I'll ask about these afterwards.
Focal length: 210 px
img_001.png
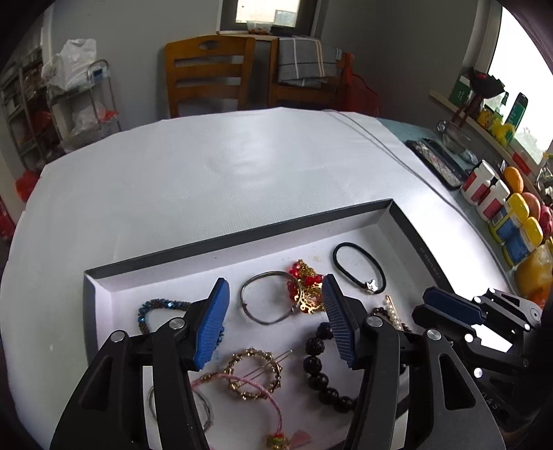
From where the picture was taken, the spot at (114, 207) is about 19.6 centimeters away.
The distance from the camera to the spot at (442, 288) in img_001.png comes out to 15.2 centimeters.
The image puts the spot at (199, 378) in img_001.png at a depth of 11.6 centimeters.
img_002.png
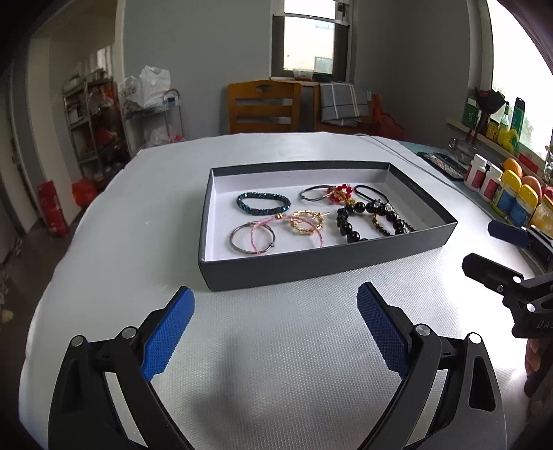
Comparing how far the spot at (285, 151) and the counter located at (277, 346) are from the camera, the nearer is the counter located at (277, 346).
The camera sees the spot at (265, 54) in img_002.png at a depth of 92.4 centimeters.
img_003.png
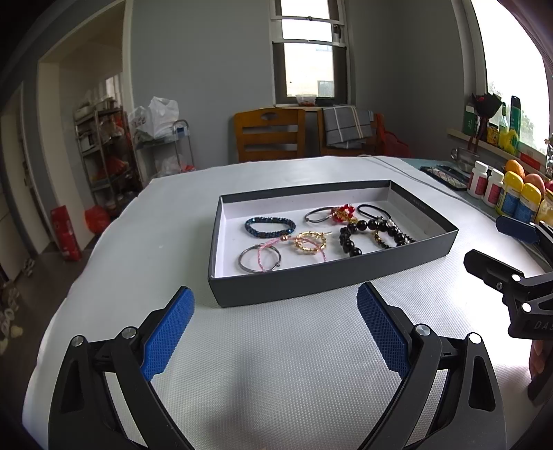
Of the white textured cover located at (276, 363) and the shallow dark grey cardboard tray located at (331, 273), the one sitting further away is the shallow dark grey cardboard tray.
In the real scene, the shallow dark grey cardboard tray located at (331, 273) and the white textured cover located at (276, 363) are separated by 9.0 centimeters, point to point.
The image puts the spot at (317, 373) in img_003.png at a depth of 12.9 centimeters.
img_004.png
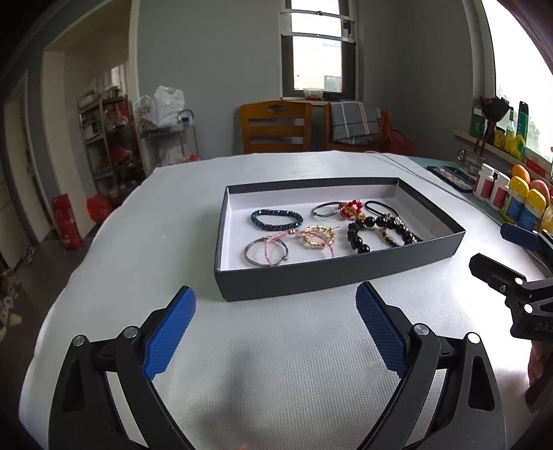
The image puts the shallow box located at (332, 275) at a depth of 18.0 centimeters.
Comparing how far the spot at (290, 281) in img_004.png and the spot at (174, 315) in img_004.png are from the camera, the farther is the spot at (290, 281) in img_004.png.
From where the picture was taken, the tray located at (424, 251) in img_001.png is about 17.1 centimeters away.
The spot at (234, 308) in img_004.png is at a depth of 17.7 centimeters.
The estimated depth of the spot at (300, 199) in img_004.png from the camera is 31.9 centimeters.
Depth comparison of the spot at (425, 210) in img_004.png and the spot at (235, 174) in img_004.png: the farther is the spot at (235, 174) in img_004.png.
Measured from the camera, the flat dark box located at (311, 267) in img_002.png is 17.6 centimeters away.
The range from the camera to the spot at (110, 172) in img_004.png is 170.6 centimeters.
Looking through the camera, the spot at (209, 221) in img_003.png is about 32.2 centimeters away.
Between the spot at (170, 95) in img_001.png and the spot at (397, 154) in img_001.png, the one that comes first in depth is the spot at (397, 154) in img_001.png.
